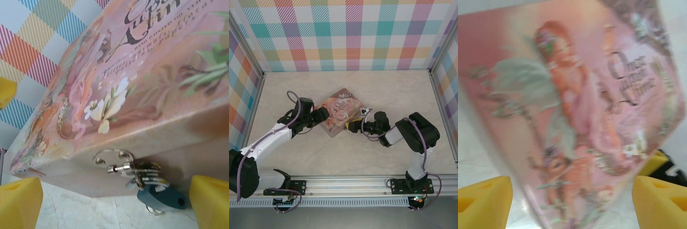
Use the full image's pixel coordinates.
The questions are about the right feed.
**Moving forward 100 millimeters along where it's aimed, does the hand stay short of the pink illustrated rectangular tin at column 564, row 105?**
no

